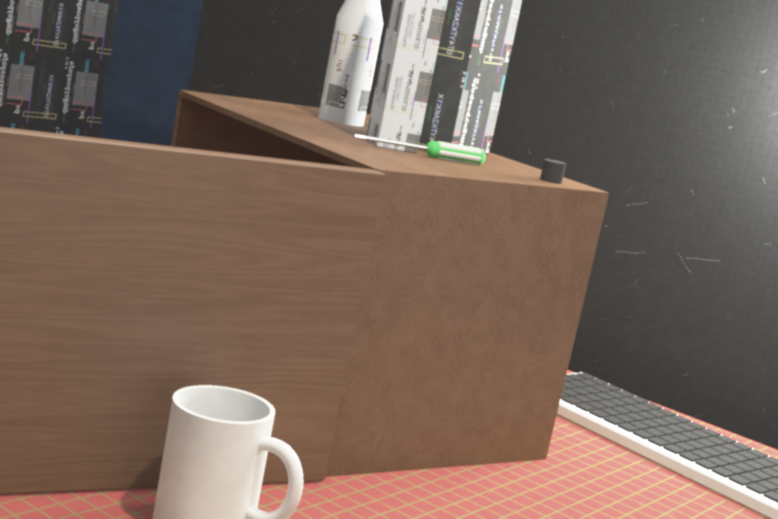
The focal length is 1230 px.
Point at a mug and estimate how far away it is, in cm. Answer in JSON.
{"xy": [220, 456], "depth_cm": 83.9}
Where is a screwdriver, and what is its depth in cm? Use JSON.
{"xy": [441, 150], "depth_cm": 110.2}
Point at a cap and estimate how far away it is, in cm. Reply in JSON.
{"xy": [553, 171], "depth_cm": 109.8}
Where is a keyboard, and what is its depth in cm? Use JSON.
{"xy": [673, 442], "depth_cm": 123.6}
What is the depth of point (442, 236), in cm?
101.5
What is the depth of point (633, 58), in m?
1.51
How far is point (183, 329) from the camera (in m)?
0.90
